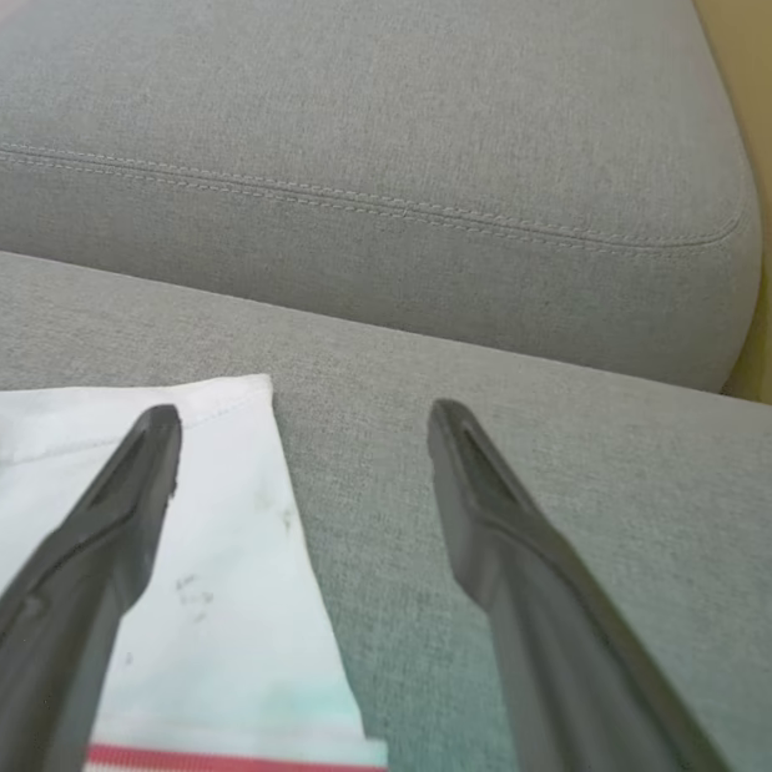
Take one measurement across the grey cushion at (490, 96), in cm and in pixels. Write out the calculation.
Physical size ≈ 48.4 cm
Opposite edges: (29, 6), (741, 146)
Apparent size = √((741 - 29)² + (146 - 6)²) = 726 px
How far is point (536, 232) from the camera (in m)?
0.320
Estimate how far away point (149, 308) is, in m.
0.236
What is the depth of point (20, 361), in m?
0.209
